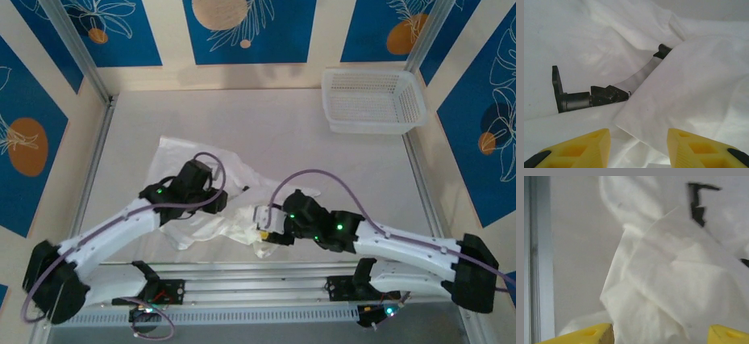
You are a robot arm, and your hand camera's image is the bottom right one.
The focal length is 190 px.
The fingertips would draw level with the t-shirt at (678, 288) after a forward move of 2.2in.
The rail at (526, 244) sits 7.8in from the gripper's fingertips.
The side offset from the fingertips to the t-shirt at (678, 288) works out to 0.6in right.
